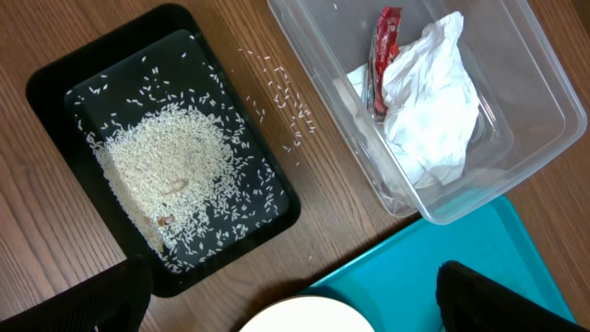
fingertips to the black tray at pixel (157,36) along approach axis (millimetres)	297
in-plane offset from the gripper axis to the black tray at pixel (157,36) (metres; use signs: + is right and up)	(-0.158, 0.057)
